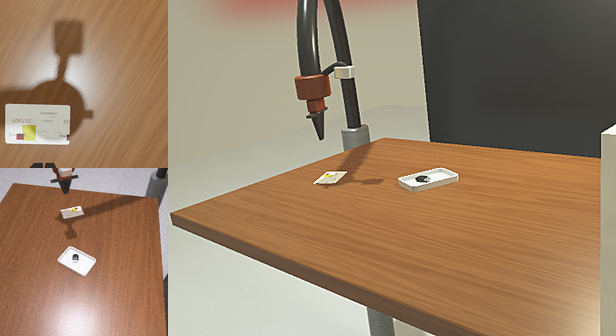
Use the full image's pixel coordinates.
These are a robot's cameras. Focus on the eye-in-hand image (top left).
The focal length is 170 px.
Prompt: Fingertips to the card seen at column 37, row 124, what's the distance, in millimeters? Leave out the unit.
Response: 98

